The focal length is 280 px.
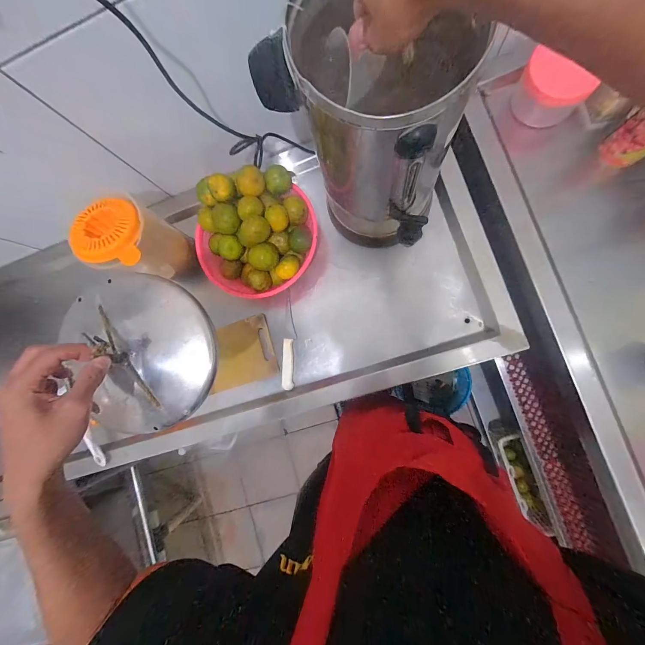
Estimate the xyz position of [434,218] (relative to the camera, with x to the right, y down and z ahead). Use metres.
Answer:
(0.245, -0.228, 0.615)

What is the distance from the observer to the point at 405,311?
2.143 ft

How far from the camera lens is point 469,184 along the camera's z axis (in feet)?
1.995

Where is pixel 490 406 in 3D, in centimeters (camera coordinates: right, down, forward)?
(69.8, 34.7, 116.8)

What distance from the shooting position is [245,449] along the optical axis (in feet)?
5.080

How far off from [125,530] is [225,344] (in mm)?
834

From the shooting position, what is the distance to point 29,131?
0.544m

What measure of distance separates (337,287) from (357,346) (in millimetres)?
146

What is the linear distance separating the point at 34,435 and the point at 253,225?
41.2cm

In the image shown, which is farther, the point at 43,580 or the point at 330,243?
the point at 43,580

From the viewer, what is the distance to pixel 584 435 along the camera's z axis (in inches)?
21.80

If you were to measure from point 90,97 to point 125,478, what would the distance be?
3.548 ft

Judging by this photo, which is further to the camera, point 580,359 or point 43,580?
point 43,580

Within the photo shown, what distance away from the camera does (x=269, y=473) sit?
60.39 inches

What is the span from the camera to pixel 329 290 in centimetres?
66.4

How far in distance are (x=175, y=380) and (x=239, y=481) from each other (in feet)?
4.655

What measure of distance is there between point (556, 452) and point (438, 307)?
0.596m

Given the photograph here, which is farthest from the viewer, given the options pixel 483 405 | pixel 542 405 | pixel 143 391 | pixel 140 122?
pixel 483 405

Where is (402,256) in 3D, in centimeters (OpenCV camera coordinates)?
(18.0, -15.0, 63.7)

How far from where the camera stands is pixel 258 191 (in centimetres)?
57.2

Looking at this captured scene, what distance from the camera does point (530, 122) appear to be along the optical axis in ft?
2.048

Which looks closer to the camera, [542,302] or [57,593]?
[542,302]

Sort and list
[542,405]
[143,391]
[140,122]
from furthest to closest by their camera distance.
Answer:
[542,405]
[140,122]
[143,391]
